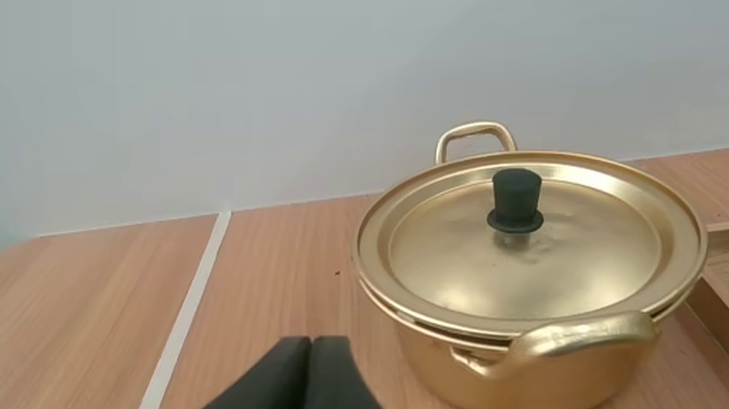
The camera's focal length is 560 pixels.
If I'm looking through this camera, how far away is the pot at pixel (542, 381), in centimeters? 23
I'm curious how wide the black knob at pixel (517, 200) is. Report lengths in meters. 0.02
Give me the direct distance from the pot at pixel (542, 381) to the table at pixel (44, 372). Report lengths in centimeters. 30
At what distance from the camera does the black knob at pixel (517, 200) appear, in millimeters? 267
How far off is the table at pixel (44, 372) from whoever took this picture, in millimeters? 343
